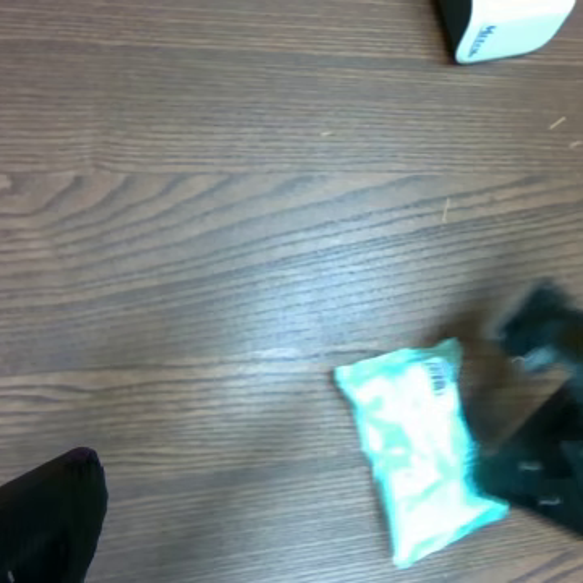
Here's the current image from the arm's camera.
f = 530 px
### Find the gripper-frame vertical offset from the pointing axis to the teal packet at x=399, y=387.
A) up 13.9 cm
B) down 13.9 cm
B

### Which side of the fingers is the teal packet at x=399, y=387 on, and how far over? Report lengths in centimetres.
right 1.9 cm

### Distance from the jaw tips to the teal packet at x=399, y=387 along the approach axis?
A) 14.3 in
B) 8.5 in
B

